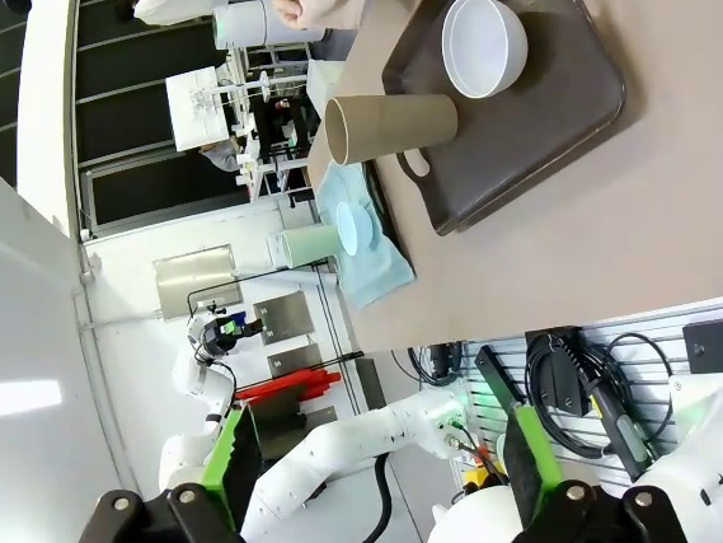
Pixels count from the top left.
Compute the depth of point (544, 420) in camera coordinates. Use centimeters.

Around 76.9 centimeters

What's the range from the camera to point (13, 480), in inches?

Around 71.9 inches

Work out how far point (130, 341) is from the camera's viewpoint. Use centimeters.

Around 387.0 centimeters

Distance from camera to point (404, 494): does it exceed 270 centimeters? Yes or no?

Yes

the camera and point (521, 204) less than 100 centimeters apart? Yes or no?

Yes

